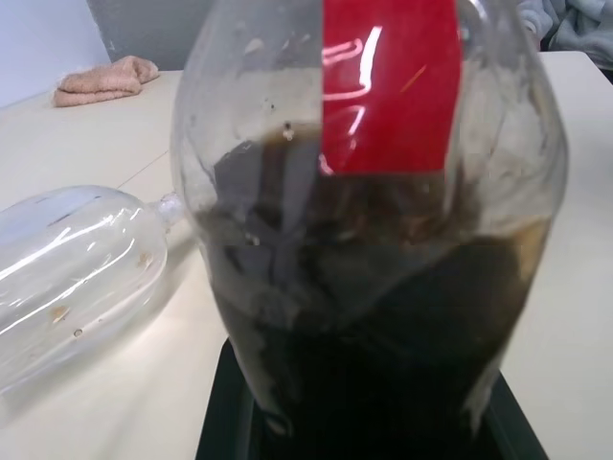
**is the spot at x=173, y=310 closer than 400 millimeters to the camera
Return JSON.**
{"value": true}

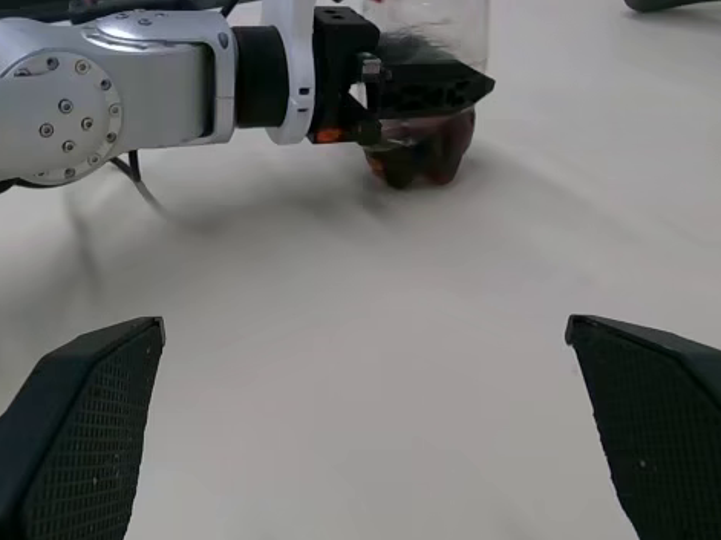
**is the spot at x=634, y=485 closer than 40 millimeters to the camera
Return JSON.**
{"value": false}

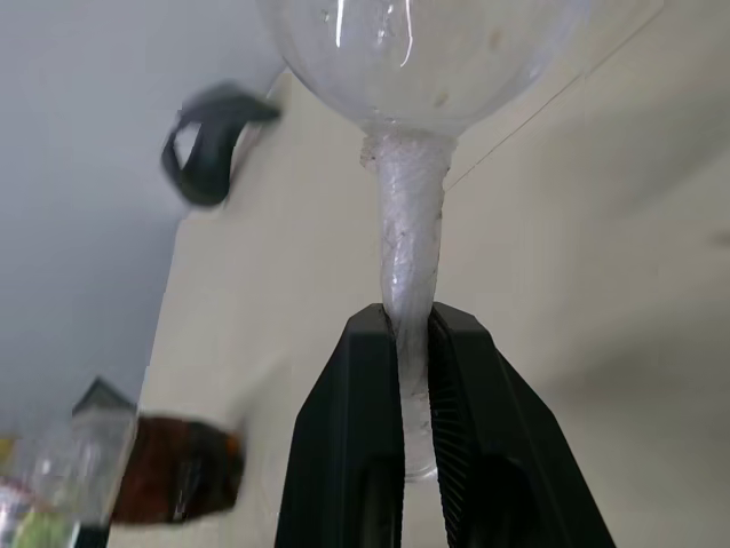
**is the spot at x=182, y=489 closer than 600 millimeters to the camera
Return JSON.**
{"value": true}

